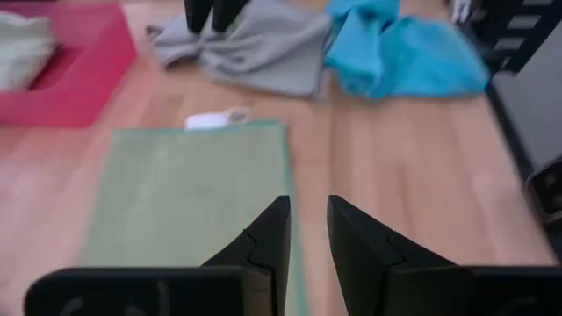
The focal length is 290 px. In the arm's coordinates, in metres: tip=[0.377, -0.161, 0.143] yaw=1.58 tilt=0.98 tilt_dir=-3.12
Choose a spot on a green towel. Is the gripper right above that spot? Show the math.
Green towel: at (191, 183)
Spot straight below the gripper: (300, 292)
Error right in the image ≈ -0.109 m
Error up in the image ≈ 0.106 m
Image right, in the arm's axes = (cos(yaw), sin(yaw)) = (cos(1.58), sin(1.58)) = (-0.009, 1.000)
Image up, in the arm's axes = (-sin(yaw), cos(yaw)) = (-1.000, -0.009)
Move = error right × image right + error up × image up = -0.109 × (-0.009, 1.000) + 0.106 × (-1.000, -0.009) = (-0.105, -0.110) m
Goal = tip + move = (0.377, -0.161) + (-0.105, -0.110) = (0.272, -0.271) m
Distance to move = √((-0.105)² + (-0.110)²) = 0.152 m
Lined up (within 0.02 m)? 0.152 ≥ 0.02, so no
